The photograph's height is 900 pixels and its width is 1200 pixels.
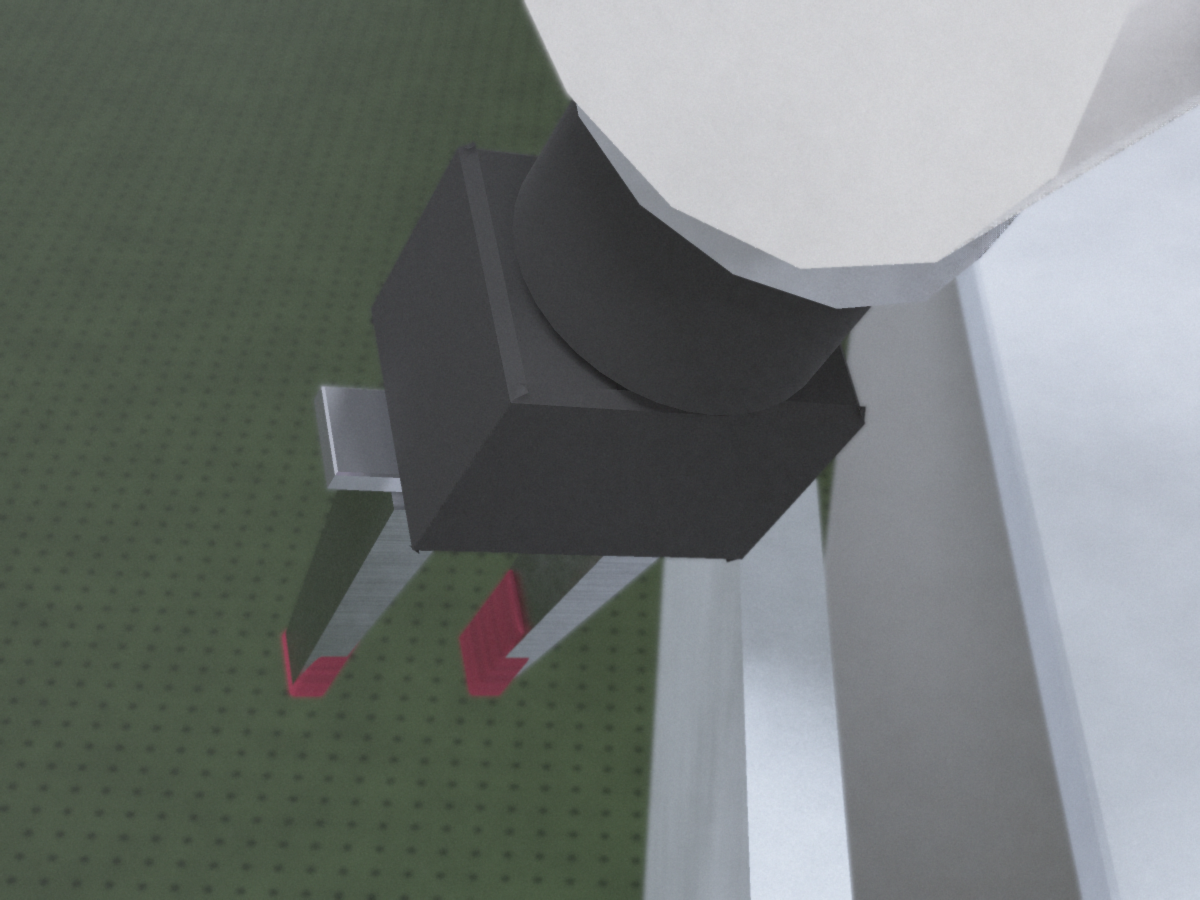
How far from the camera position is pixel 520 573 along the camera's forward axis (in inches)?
18.85

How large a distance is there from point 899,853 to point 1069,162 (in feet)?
3.991

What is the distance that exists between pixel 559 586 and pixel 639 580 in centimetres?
149.2

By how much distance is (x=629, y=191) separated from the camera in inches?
13.08

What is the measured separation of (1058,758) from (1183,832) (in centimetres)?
6.2

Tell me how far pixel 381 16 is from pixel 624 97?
8.980 feet

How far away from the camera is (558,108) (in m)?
2.736

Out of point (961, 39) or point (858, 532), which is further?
point (858, 532)

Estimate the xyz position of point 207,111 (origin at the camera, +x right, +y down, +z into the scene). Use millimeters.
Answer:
(-499, -431, 2699)

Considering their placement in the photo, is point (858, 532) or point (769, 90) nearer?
point (769, 90)

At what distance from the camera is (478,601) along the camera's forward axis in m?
1.917

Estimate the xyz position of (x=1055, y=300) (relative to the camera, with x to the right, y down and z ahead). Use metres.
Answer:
(0.177, -0.058, 0.823)

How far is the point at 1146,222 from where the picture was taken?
0.876m

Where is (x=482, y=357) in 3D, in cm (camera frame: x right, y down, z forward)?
(-2.0, -1.6, 36.4)

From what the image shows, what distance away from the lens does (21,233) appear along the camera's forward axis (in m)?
2.433

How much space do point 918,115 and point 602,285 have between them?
97 mm

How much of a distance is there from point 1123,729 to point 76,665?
4.442ft

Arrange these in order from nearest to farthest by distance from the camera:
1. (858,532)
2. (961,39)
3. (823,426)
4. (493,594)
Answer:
(961,39)
(823,426)
(493,594)
(858,532)

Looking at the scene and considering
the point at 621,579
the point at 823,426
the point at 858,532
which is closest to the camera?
the point at 823,426

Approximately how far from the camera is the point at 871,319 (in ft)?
3.862

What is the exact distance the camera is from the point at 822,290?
1.054 ft

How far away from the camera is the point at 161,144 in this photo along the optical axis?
2.622m

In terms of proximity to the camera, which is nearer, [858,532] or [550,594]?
[550,594]
